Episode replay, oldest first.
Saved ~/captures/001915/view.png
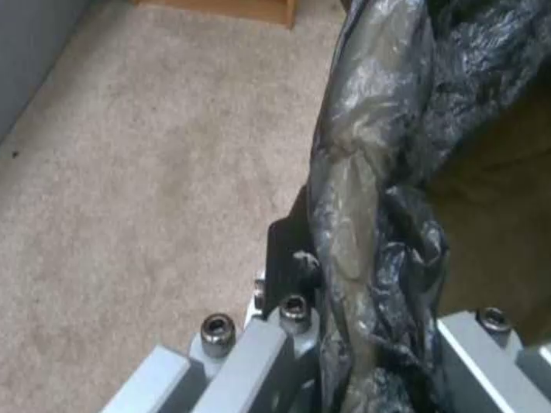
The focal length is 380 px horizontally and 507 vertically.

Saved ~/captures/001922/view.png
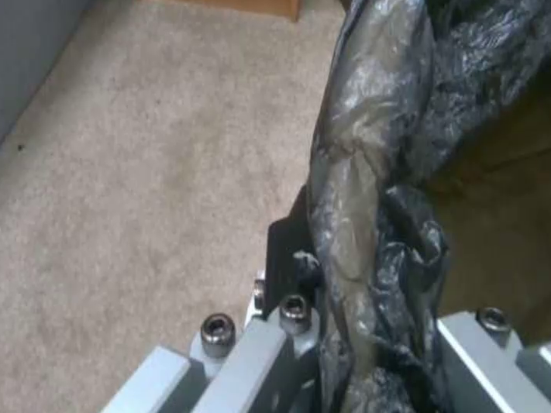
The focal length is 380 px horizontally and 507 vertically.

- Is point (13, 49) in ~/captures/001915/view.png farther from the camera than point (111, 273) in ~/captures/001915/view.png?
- Yes
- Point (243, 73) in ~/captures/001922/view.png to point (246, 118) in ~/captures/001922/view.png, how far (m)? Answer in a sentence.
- That's roughly 0.108 metres.
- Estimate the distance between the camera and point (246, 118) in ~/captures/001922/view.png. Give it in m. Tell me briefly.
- Close to 0.688 metres.
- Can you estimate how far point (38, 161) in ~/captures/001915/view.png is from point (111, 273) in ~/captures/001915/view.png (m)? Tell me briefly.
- ~0.228 metres
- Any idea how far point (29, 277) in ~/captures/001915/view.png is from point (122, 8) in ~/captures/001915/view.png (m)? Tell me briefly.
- Straight line: 0.568 metres.
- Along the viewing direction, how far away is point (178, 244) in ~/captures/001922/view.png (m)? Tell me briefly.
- Roughly 0.535 metres from the viewpoint.
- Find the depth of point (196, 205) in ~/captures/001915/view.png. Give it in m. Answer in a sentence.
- The camera is 0.583 metres from point (196, 205) in ~/captures/001915/view.png.
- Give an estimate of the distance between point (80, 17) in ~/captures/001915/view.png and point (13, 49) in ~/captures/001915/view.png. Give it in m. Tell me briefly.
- Straight line: 0.238 metres.
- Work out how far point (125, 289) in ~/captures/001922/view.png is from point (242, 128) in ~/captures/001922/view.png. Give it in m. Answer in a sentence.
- It's about 0.294 metres.
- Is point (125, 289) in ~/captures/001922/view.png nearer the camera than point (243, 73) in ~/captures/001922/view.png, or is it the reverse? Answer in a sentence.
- Point (125, 289) in ~/captures/001922/view.png is in front.
